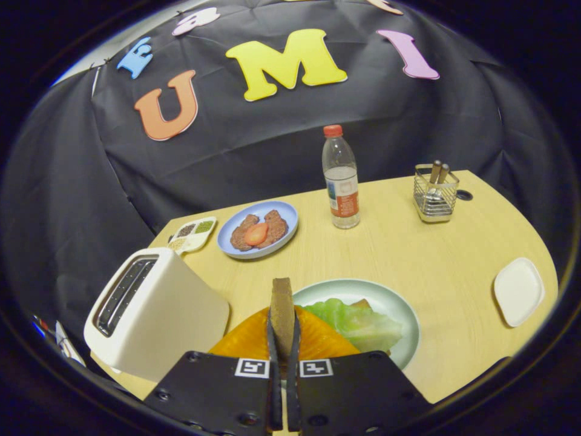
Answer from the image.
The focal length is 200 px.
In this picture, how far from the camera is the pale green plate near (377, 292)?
roughly 23.5 cm

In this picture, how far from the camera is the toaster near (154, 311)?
roughly 14.3 cm

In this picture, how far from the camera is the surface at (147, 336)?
roughly 11.6 cm

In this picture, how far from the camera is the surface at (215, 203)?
roughly 78.2 cm

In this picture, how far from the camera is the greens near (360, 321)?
roughly 19.1 cm

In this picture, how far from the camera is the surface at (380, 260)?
roughly 30.9 cm

